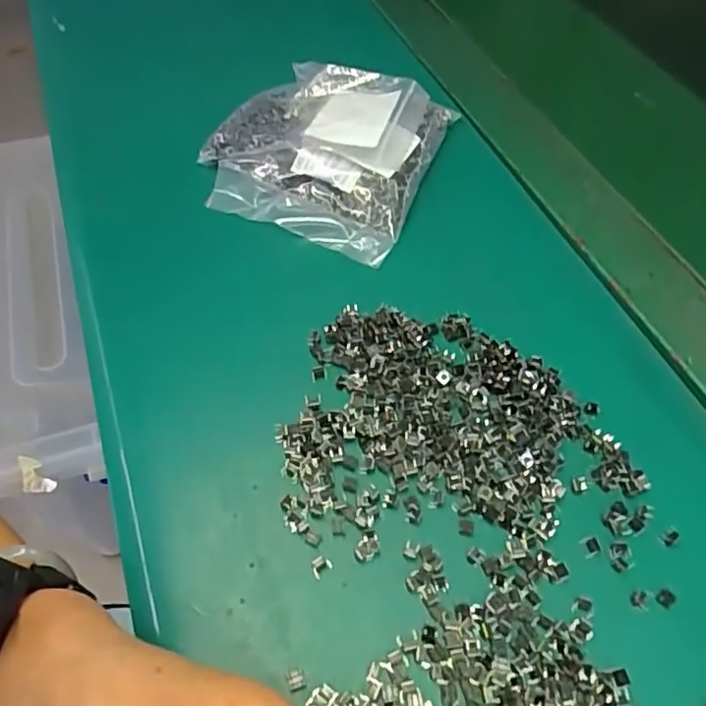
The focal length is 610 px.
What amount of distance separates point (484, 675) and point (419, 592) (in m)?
0.040

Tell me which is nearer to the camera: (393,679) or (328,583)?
(393,679)

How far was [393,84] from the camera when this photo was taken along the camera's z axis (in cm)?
43.7

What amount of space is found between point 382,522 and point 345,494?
0.073 ft

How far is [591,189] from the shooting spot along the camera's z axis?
0.424 m

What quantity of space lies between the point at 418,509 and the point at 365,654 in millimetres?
68

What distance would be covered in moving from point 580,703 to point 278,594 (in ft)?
0.425

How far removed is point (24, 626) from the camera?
0.762 ft

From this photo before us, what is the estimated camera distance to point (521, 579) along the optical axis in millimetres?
271

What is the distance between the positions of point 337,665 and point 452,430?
4.77 inches

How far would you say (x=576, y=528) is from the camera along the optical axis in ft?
0.941

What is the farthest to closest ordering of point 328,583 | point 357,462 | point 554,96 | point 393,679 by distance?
point 554,96, point 357,462, point 328,583, point 393,679

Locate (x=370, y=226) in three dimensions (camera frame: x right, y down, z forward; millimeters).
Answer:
(11, -81, 393)

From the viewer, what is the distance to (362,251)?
1.279ft

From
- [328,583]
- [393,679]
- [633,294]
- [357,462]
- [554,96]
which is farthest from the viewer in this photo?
[554,96]

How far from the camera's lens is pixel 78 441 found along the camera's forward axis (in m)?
0.697

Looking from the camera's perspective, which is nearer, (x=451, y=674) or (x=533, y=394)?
(x=451, y=674)

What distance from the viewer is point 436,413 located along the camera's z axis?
31.8 centimetres

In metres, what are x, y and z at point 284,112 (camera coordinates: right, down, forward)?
(-0.049, -0.173, 0.441)

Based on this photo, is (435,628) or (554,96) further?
(554,96)

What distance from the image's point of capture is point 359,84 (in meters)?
0.435

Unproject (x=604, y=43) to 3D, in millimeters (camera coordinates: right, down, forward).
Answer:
(410, -505, 1003)

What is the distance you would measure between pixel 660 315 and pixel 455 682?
23.4cm
